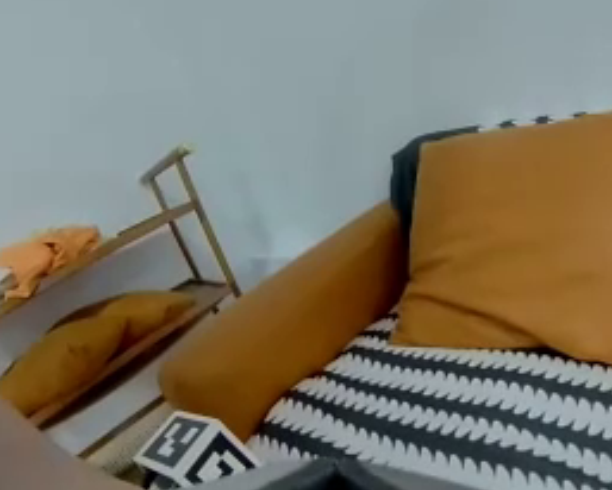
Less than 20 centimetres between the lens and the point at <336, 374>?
Nope.

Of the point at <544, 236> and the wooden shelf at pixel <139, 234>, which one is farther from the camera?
The wooden shelf at pixel <139, 234>.

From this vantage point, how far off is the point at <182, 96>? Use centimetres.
111.8 centimetres.

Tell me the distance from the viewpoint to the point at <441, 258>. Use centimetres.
51.5 centimetres.

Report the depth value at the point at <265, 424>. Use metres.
0.470 metres.

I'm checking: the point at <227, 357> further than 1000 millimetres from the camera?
Nope.

